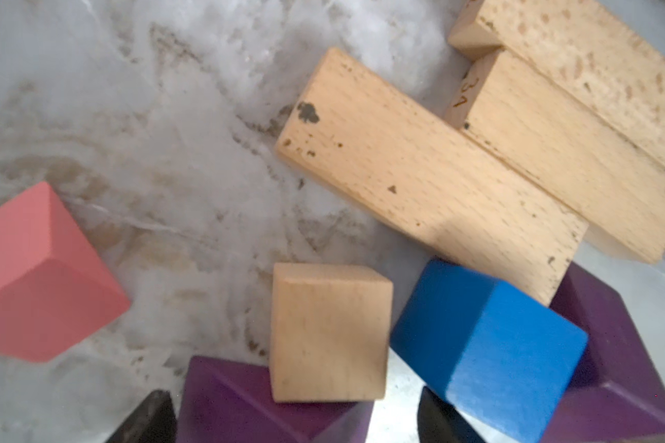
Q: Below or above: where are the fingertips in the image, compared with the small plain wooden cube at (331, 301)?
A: The fingertips appear below the small plain wooden cube at (331, 301) in the image.
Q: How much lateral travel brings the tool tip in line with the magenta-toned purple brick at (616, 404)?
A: 79 millimetres to the right, more or less.
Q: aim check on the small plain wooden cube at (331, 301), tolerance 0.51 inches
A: No.
